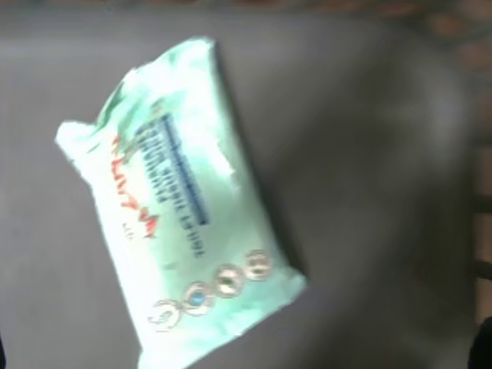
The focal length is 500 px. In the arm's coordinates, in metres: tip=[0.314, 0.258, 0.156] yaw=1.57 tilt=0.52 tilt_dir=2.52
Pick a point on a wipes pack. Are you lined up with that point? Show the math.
Wipes pack: pixel (179, 207)
Spot straight below the gripper: (138, 235)
Gap right in the image ~ 0.018 m
Gap up in the image ~ 0.012 m
Image right, in the arm's axes = (cos(yaw), sin(yaw)) = (cos(1.57), sin(1.57)) = (0.001, 1.000)
Image up, in the arm's axes = (-sin(yaw), cos(yaw)) = (-1.000, 0.001)
Move = gap right * image right + gap up * image up = 0.018 * (0.001, 1.000) + 0.012 * (-1.000, 0.001) = (-0.012, 0.018) m
Target = tip + move = (0.314, 0.258) + (-0.012, 0.018) = (0.302, 0.276) m
Distance to move = sqrt((-0.012)**2 + 0.018**2) = 0.022 m
Lined up (within 0.02 m)? 0.022 >= 0.02, so no
